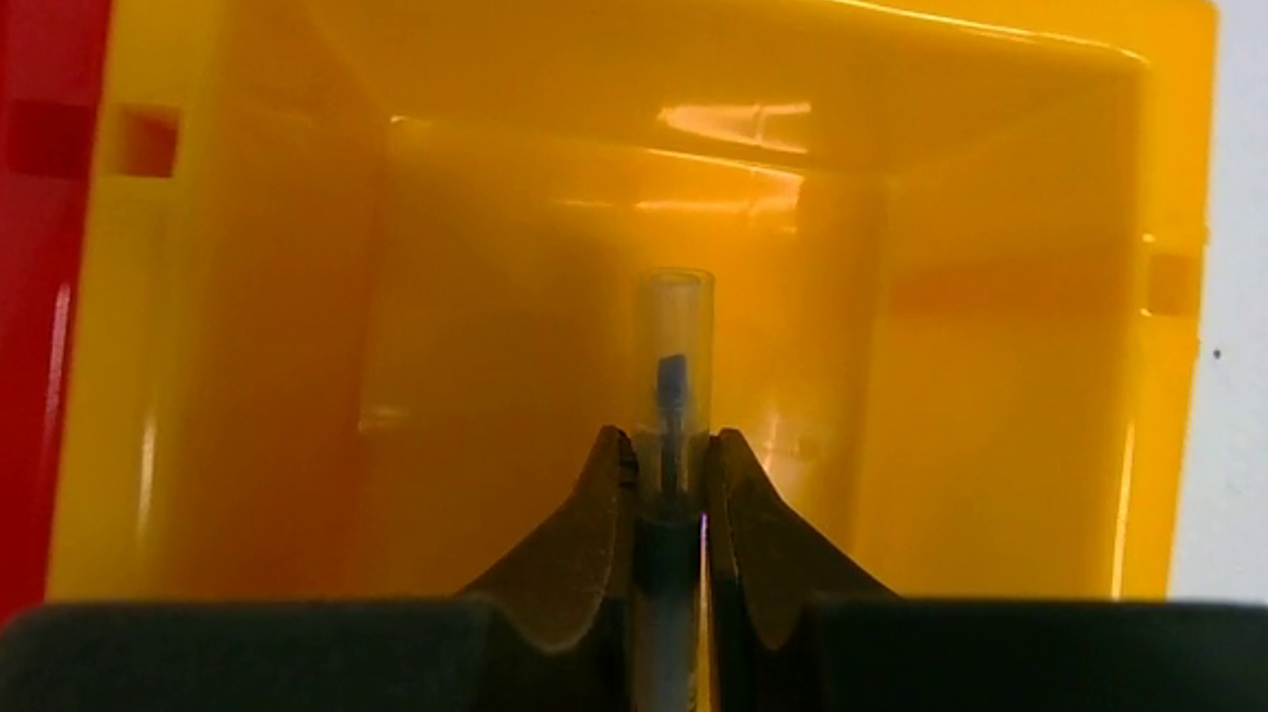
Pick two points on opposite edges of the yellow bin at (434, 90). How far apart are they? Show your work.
Real span ≈ 11.3 cm
Opposite edges: (93, 195), (1195, 317)
Span in pixels = √((1195 - 93)² + (317 - 195)²) = 1109 px
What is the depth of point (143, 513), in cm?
7.9
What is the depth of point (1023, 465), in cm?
11.3
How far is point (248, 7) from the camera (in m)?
0.09
